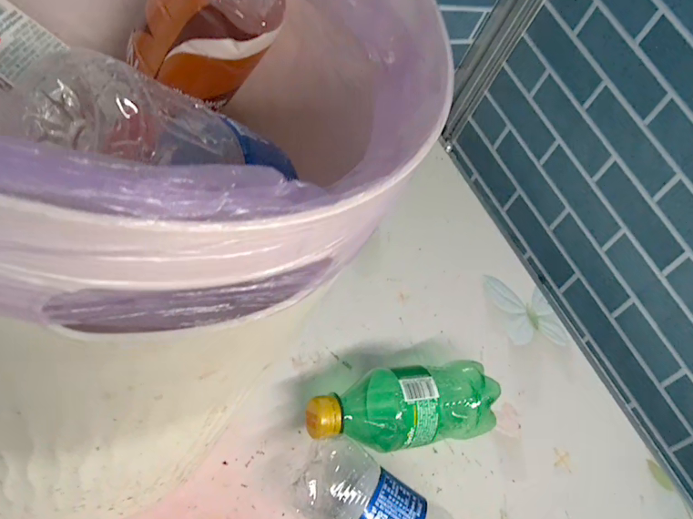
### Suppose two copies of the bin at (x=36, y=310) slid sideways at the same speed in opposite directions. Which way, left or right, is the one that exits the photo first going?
left

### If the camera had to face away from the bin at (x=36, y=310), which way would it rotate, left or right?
right

